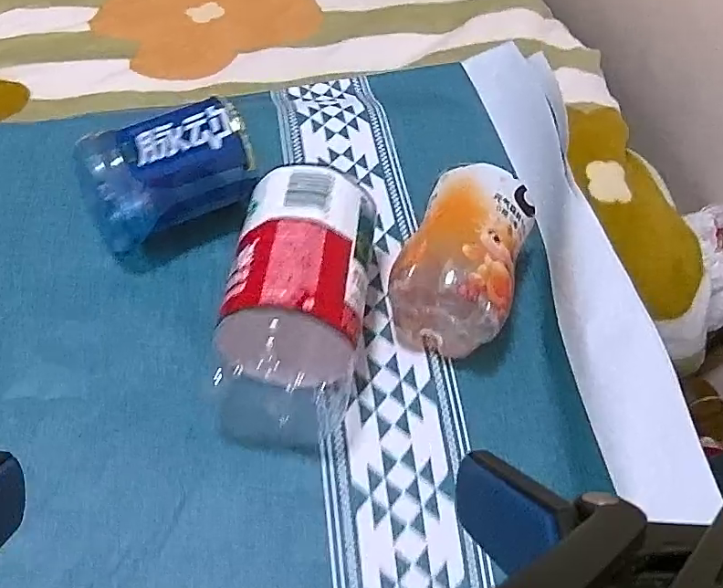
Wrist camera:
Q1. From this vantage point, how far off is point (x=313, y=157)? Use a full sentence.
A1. The camera is separated from point (x=313, y=157) by 16.3 in.

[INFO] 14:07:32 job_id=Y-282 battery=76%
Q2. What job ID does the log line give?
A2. Y-282

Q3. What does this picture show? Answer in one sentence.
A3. Three plastic containers with printed labels lie on a teal cloth with a patterned band, with parts of a gripper visible at the edges.

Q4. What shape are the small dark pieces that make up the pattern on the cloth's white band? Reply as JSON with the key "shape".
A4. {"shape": "triangle"}

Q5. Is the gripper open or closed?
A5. The gripper is open.

